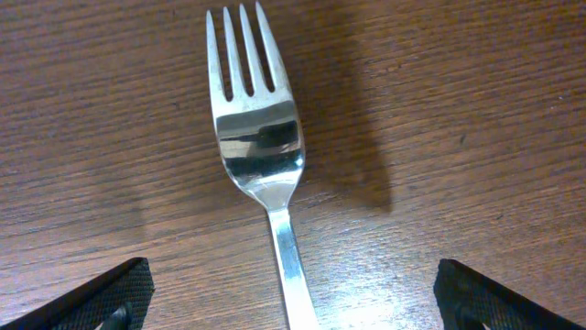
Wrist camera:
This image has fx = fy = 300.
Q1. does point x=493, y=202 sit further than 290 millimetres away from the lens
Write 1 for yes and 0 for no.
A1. 0

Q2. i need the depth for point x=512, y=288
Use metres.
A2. The depth is 0.126 metres.

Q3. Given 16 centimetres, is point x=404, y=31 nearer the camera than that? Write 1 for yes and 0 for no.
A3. 1

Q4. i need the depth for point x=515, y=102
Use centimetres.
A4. The camera is 11.3 centimetres from point x=515, y=102.

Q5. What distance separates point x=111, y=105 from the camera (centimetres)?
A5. Estimated at 10.2 centimetres.

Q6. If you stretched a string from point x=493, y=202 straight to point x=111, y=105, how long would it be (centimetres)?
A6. They're about 15.0 centimetres apart.

